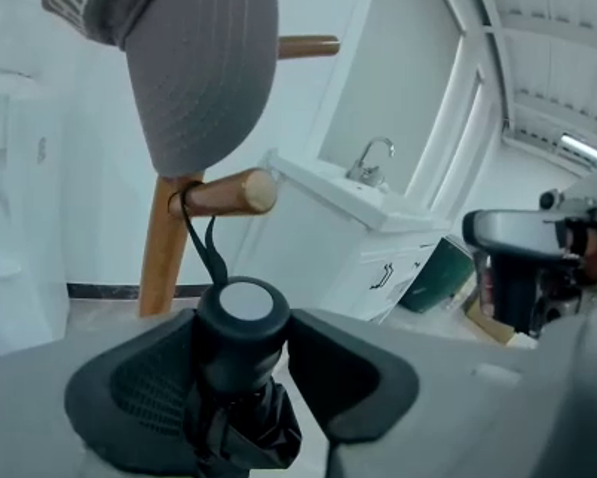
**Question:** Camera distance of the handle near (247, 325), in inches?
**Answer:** It's about 3.9in away.

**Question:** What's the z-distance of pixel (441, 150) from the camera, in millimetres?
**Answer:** Its depth is about 1995mm.

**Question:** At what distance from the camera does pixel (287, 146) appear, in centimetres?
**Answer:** The depth is 87.6cm.

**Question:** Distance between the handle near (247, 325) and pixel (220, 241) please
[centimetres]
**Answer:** About 91.0cm, straight-line.

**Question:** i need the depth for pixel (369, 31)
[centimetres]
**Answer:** 89.6cm from the camera.

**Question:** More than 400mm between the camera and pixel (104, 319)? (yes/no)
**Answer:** Yes.

